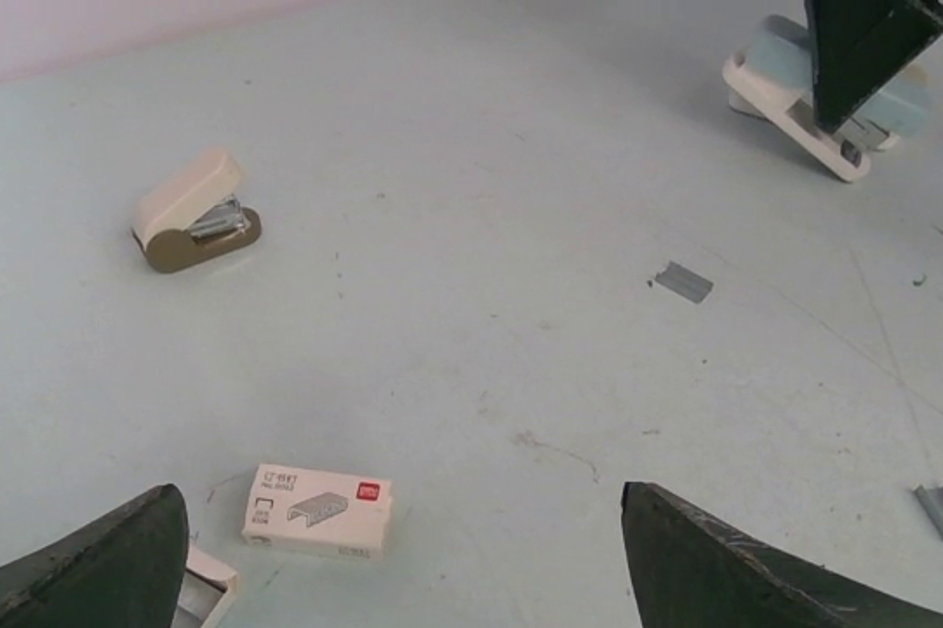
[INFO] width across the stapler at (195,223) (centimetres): 5.9
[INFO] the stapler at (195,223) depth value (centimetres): 39.1
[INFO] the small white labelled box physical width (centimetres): 3.2
